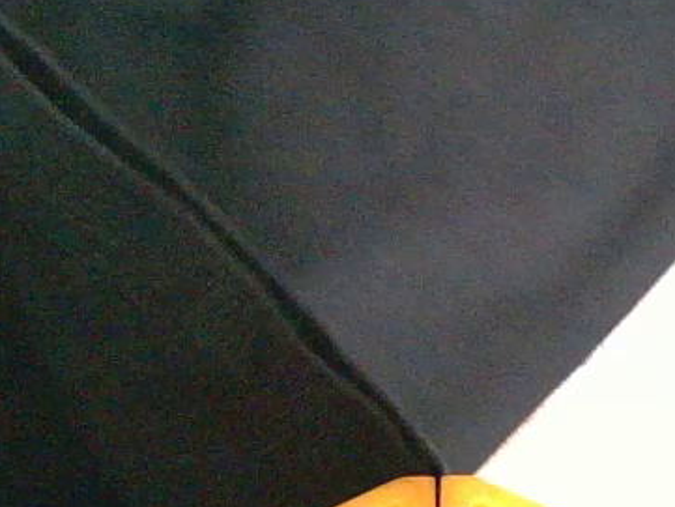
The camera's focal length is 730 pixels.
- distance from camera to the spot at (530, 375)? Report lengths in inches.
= 7.4
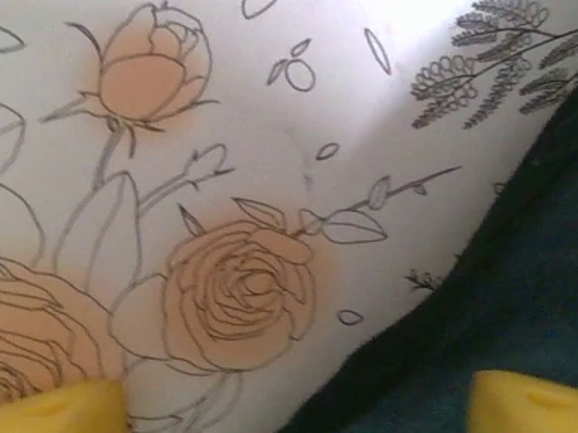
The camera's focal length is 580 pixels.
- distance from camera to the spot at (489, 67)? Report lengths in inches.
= 4.1
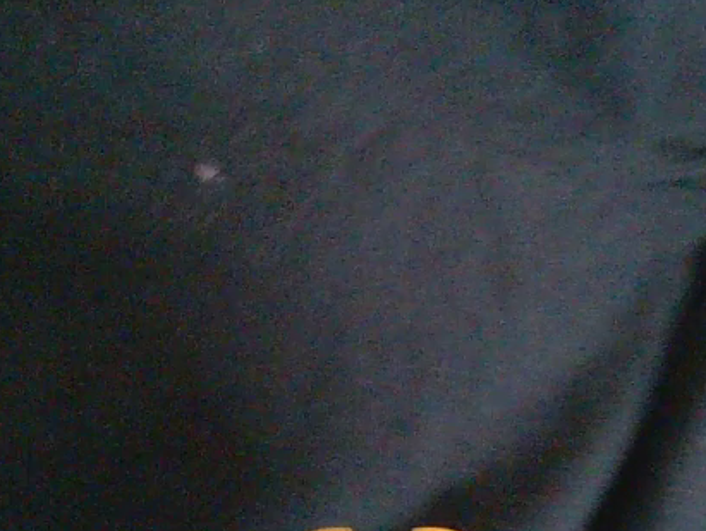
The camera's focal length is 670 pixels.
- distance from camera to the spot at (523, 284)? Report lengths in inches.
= 5.7
